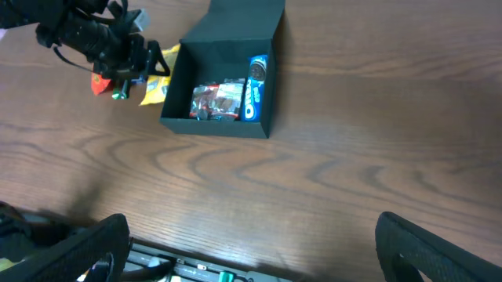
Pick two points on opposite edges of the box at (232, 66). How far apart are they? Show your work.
Actual span ≈ 21.0 cm
Endpoints: (176, 60), (275, 71)
Span in the image = √((275 - 176)² + (71 - 60)²) = 100 px
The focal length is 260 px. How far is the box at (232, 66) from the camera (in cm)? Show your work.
Distance = focal length · actual span / span in the image = 260 · 21.0 / 100 = 54.6 cm
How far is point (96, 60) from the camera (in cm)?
41.9
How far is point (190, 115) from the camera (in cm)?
54.1
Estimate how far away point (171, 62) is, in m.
0.60
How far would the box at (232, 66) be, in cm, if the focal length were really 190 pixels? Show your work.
Distance = focal length · actual span / span in the image = 190 · 21.0 / 100 = 39.9 cm
